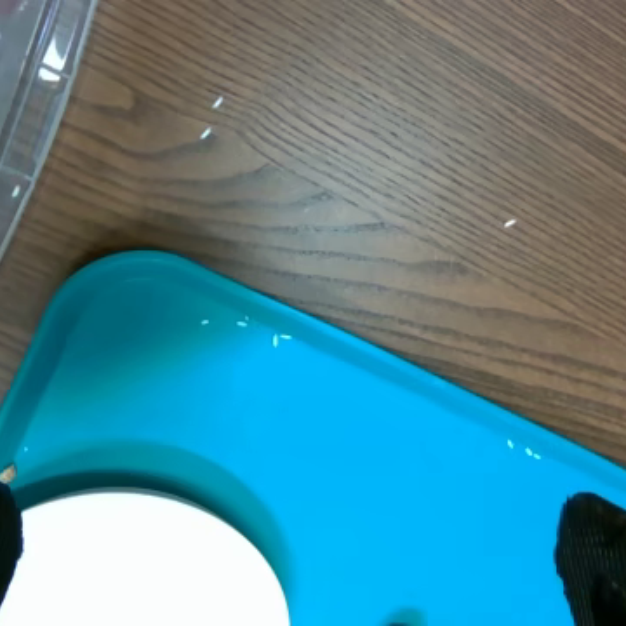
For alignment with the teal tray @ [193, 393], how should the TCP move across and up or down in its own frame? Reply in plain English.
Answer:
In the gripper's own frame, pointing the fingers straight at the teal tray @ [193, 393] calls for a shift of 0.049 meters to the left and 0.090 meters down.
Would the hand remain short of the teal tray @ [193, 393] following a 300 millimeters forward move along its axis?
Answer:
Nope.
